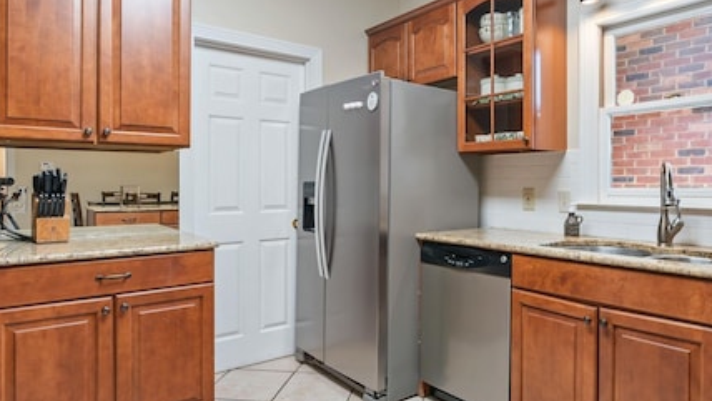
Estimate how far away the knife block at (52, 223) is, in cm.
216.4
